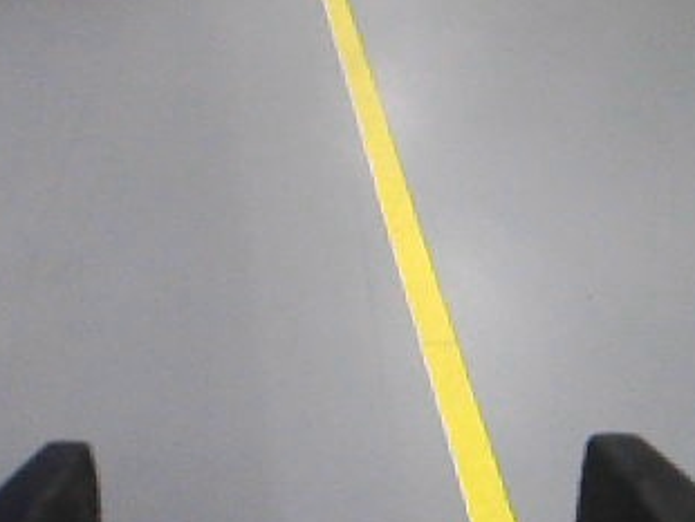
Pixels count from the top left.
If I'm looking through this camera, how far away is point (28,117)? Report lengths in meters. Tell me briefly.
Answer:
1.99 m or so.
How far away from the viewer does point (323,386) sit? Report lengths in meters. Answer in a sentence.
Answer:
Point (323,386) sits about 1.51 m away.
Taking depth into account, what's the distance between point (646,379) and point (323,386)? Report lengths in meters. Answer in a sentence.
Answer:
They're about 0.45 m apart.
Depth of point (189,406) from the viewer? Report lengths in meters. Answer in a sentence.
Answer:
Point (189,406) sits about 1.46 m away.
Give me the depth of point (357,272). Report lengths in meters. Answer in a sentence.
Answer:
I'd say 1.70 m.
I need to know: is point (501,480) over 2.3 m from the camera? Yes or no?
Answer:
no
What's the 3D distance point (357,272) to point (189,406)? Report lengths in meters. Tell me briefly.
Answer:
Roughly 0.37 m in a straight line.
